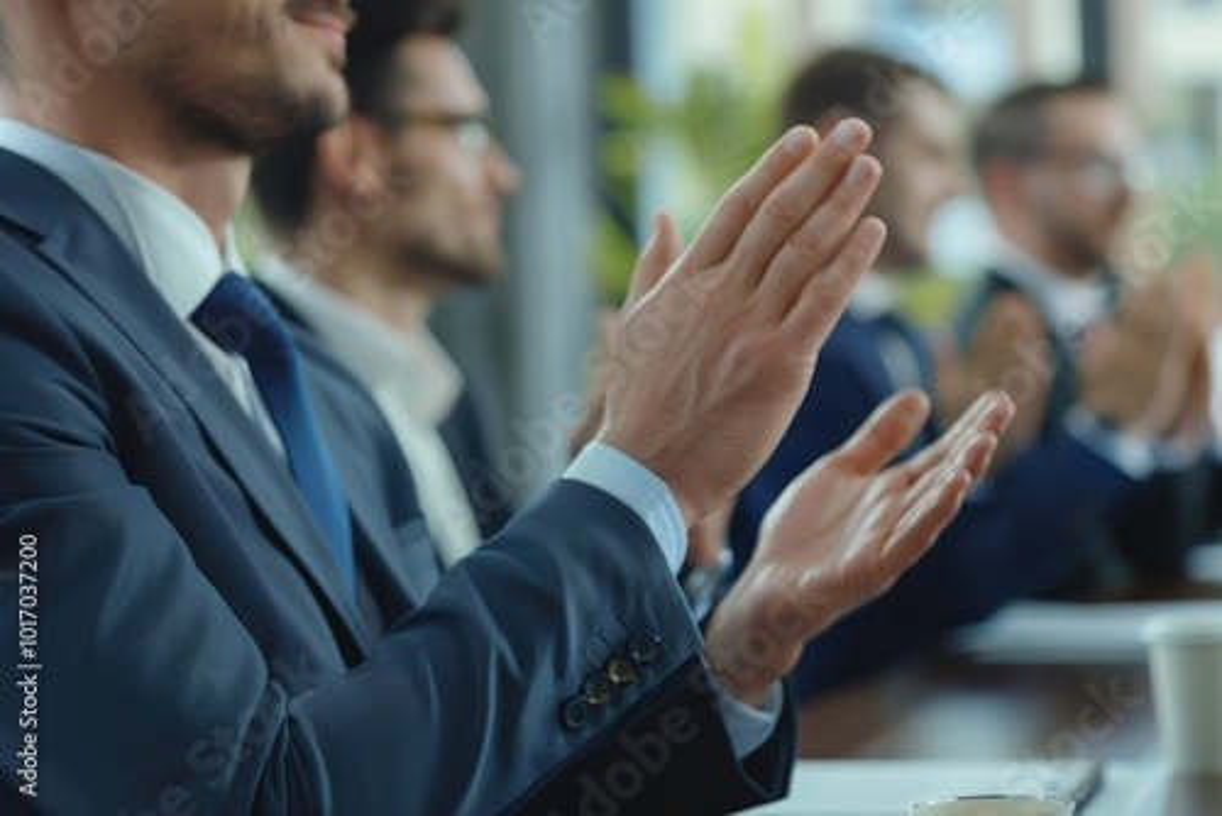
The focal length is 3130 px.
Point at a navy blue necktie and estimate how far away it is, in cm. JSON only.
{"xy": [282, 399], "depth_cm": 171.5}
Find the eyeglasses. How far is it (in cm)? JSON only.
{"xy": [1105, 172], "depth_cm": 387.1}
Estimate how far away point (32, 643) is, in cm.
142.3
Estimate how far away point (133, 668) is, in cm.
142.2
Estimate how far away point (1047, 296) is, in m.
3.640
